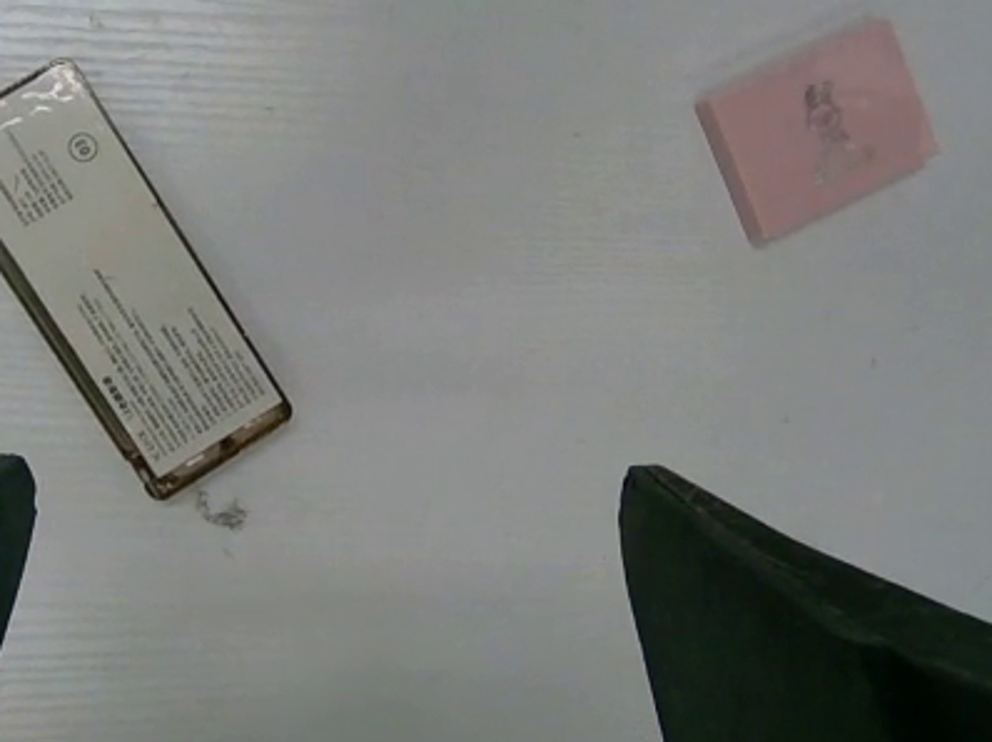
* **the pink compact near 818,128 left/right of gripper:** right
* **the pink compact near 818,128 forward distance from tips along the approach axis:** 19.0cm
